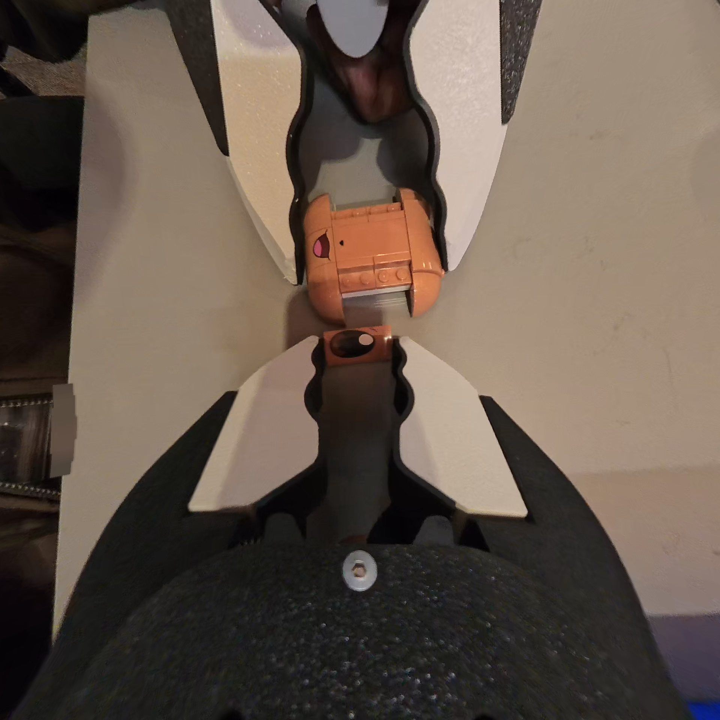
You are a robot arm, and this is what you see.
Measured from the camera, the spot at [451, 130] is 104 mm away.
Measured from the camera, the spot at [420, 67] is 94 mm away.
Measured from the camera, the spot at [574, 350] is 143 mm away.
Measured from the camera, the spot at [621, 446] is 137 mm away.
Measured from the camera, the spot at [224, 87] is 98 mm away.
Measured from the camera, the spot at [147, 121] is 169 mm away.
